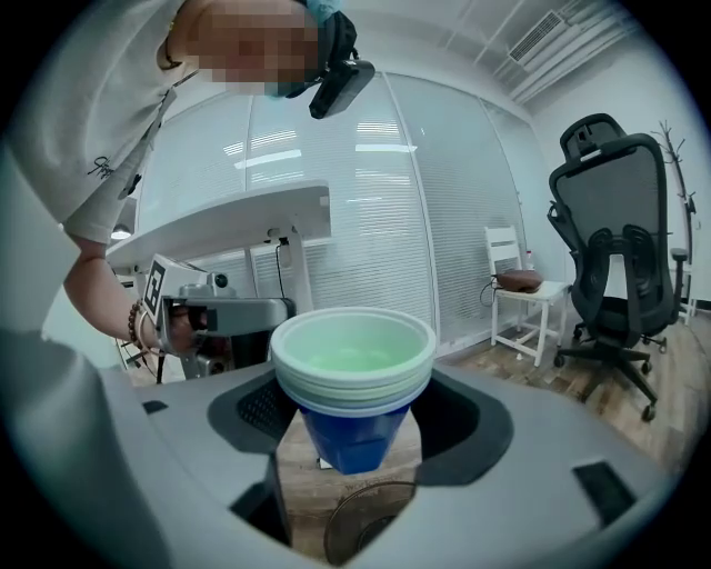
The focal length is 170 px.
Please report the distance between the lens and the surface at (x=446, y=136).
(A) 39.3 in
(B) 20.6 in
(A) 39.3 in

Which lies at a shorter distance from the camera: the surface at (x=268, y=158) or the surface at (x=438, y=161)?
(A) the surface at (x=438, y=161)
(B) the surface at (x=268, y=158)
(B) the surface at (x=268, y=158)

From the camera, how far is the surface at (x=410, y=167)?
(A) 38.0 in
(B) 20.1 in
(A) 38.0 in

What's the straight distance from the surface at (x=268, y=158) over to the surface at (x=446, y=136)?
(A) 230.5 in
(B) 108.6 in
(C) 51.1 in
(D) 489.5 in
(C) 51.1 in

